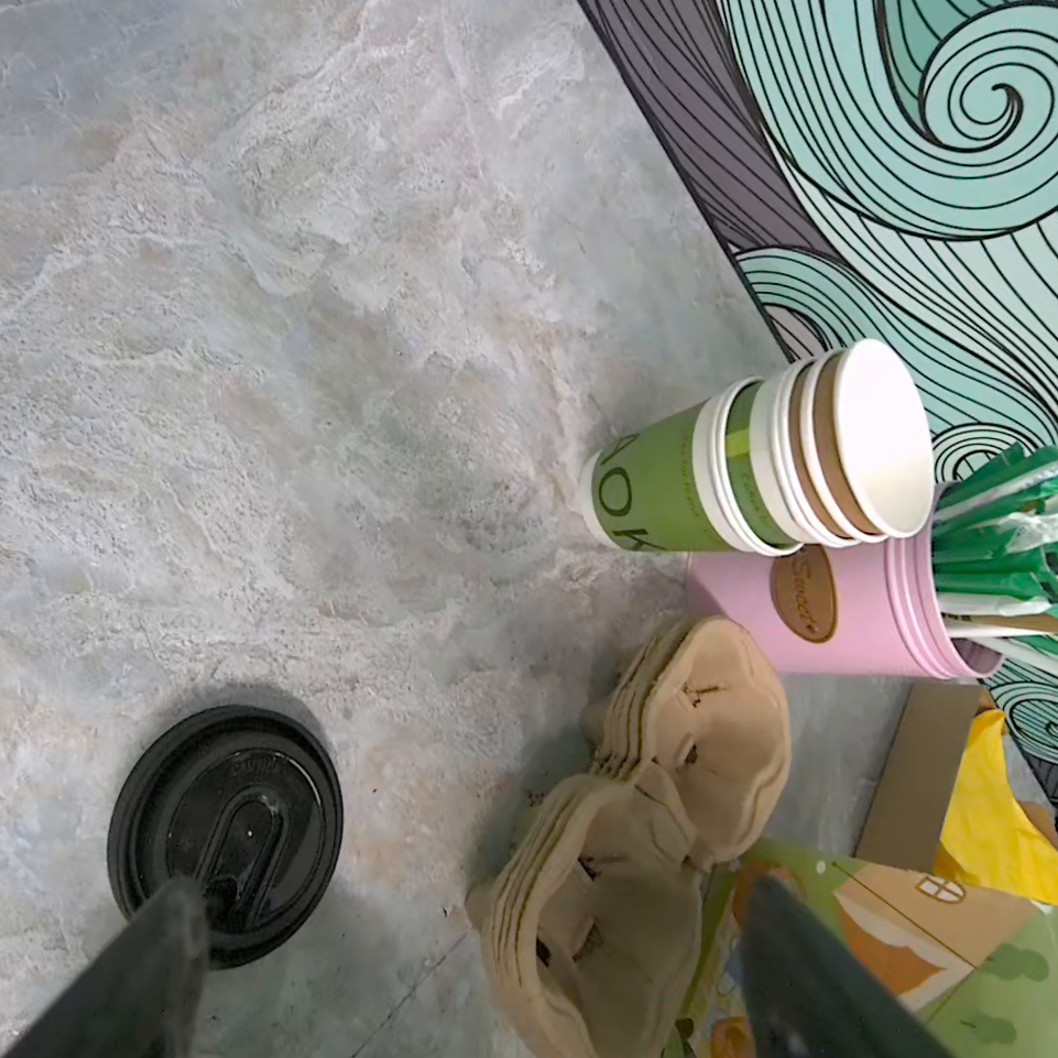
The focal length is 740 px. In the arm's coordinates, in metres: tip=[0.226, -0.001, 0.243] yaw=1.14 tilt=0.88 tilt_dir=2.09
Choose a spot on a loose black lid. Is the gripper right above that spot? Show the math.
Loose black lid: at (227, 831)
Where the gripper would land: (104, 747)
Error right in the picture: about 0.039 m
Error up in the picture: about -0.028 m
Picture right, in the arm's axes = (cos(yaw), sin(yaw)) = (cos(1.14), sin(1.14)) = (0.418, 0.909)
Picture up, in the arm's axes = (-sin(yaw), cos(yaw)) = (-0.909, 0.418)
Move = error right * picture right + error up * picture up = 0.039 * (0.418, 0.909) + (-0.028) * (-0.909, 0.418) = (0.042, 0.024) m
New position = tip + move = (0.226, -0.001) + (0.042, 0.024) = (0.268, 0.023) m
Length of the move = sqrt(0.042^2 + 0.024^2) = 0.048 m
Lined up (within 0.02 m)? 0.048 >= 0.02, so no
